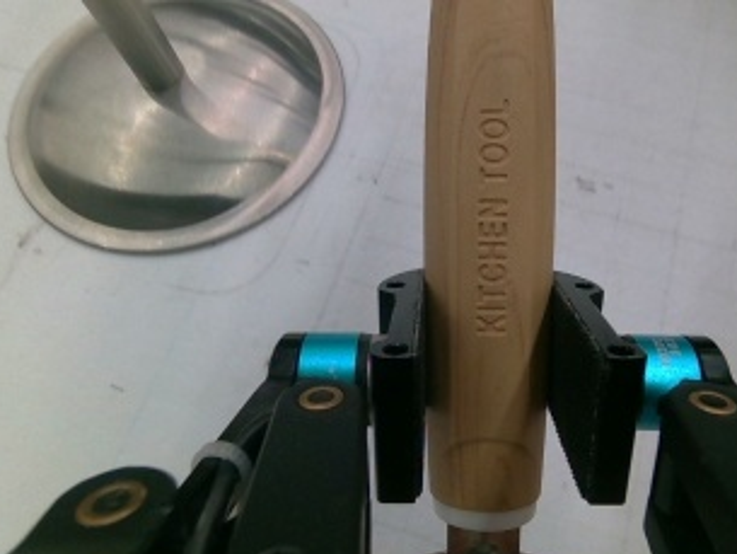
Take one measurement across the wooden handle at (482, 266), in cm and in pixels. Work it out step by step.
Physical size ≈ 2.2 cm
Edge pixels: (426, 266), (552, 266)
Size in pixels = 552 - 426 = 126 px
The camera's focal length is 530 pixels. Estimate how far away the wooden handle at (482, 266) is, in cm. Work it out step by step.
Distance from the camera = focal length · physical size / size in pixels = 530 · 2.2 / 126 = 9.3 cm
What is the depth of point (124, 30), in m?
0.190
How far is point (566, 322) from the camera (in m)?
0.087
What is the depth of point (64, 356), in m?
0.194
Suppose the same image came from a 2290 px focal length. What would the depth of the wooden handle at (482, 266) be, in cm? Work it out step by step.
Distance from the camera = focal length · physical size / size in pixels = 2290 · 2.2 / 126 = 40.0 cm
